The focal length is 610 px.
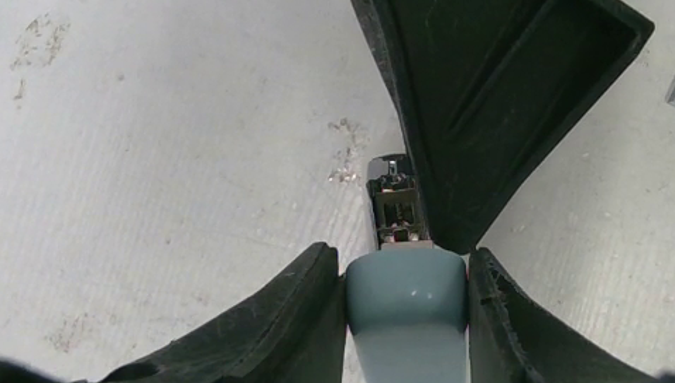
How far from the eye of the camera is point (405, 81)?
148mm

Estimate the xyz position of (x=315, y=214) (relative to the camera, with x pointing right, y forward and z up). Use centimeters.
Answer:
(-0.8, 25.6, -0.9)

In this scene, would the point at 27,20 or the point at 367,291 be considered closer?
the point at 367,291

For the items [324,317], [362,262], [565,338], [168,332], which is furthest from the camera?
[168,332]

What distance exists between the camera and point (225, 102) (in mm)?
263

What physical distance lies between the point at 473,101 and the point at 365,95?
0.107 metres

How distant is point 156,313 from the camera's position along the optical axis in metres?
0.264

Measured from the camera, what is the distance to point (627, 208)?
0.778ft

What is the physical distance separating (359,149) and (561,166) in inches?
3.30

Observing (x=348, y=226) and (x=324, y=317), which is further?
(x=348, y=226)

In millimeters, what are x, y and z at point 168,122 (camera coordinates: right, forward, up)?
(-69, 267, 29)

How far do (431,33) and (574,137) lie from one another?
122 mm

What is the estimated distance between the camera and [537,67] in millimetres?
145

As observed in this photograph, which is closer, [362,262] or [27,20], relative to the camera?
[362,262]

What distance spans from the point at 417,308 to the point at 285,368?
1.89 inches

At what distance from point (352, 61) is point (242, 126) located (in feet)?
0.174

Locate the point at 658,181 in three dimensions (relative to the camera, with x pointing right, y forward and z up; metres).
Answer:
(0.132, 0.236, 0.004)

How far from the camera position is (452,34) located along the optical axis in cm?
14.6

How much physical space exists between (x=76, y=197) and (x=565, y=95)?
20.8cm

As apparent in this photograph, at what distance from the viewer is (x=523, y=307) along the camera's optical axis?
98 mm

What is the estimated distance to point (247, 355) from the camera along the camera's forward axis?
8.3cm

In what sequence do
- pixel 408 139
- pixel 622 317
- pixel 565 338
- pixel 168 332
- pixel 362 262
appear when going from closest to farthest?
1. pixel 565 338
2. pixel 362 262
3. pixel 408 139
4. pixel 622 317
5. pixel 168 332

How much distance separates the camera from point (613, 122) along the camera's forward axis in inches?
9.42
